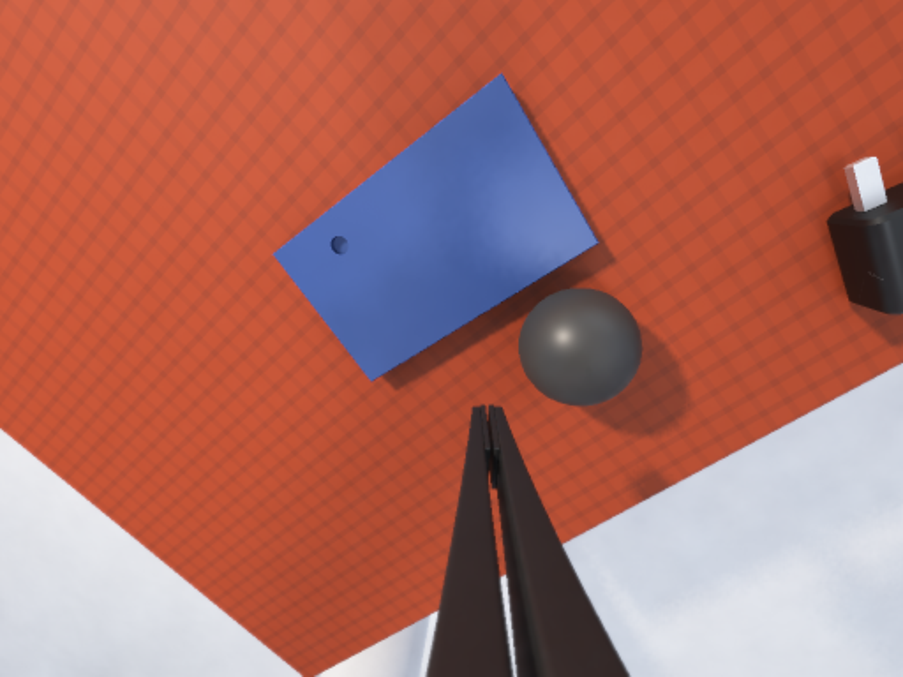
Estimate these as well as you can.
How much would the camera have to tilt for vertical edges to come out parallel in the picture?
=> roughly 69 degrees
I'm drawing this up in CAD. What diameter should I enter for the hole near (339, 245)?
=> roughly 7 mm
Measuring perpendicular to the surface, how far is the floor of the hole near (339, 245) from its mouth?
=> roughly 3 mm
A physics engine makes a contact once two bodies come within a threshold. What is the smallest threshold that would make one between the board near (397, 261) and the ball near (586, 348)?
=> roughly 7 mm
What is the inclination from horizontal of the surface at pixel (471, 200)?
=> roughly 0 degrees
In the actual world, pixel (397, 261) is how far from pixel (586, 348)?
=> roughly 77 mm
